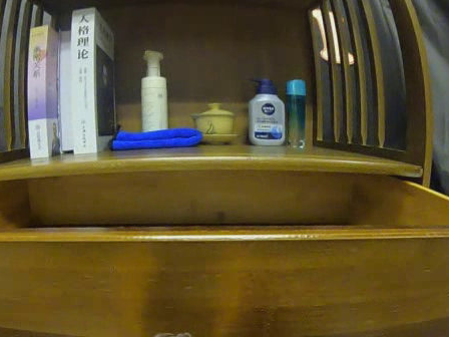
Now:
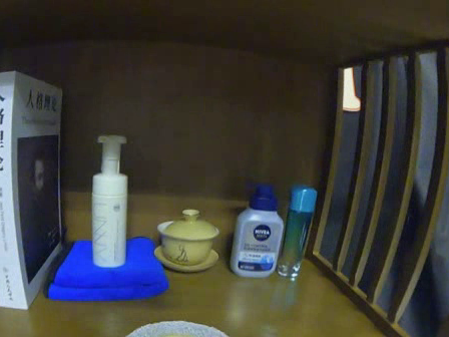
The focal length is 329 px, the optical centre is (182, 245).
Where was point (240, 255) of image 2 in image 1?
[255, 127]
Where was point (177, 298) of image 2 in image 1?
[211, 150]
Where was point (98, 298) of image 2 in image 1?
[151, 145]
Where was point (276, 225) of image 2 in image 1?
[278, 103]
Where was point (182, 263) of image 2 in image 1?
[212, 133]
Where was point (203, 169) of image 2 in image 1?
[221, 81]
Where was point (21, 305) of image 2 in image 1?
[92, 150]
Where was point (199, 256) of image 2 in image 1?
[224, 129]
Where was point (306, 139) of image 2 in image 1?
[294, 58]
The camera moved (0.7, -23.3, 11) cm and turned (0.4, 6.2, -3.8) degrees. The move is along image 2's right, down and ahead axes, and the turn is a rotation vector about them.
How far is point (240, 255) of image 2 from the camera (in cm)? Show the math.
Match in image 1: (255, 127)
Lens distortion: too large to triangulate
Depth by eye ≈ 42.0 cm
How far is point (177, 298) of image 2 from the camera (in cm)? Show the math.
Match in image 1: (211, 150)
Lens distortion: too large to triangulate
Depth by eye ≈ 36.7 cm
